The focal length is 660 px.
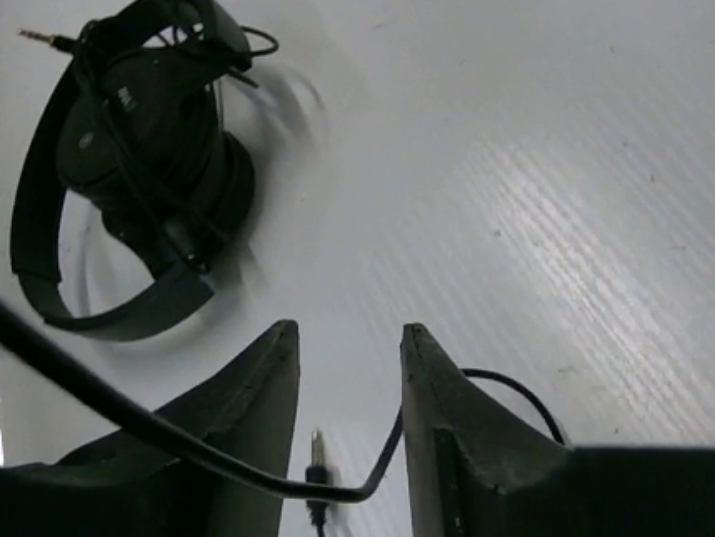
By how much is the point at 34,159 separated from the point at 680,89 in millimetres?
285

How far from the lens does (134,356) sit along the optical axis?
303 millimetres

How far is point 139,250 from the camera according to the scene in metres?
0.276

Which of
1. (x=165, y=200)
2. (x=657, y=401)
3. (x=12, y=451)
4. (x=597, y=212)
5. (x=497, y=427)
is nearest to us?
(x=497, y=427)

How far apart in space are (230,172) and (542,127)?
13.0cm

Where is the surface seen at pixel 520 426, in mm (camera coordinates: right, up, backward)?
(22, -21, -88)

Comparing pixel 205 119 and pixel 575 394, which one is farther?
pixel 205 119

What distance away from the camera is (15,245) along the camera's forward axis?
0.998 feet

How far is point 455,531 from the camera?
0.152ft

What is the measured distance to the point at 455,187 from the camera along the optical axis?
9.90 inches

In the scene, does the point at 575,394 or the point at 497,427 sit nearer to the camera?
the point at 497,427

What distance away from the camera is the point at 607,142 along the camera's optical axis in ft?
0.750

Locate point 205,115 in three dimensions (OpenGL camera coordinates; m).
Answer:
(-0.061, 0.061, -0.263)

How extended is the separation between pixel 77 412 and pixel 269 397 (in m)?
0.242

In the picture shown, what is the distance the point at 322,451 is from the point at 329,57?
0.578 ft

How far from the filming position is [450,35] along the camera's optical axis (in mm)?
274

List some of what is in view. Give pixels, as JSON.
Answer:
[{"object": "cable", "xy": [159, 434]}, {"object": "plug", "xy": [315, 479]}]

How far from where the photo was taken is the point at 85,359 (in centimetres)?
31.7
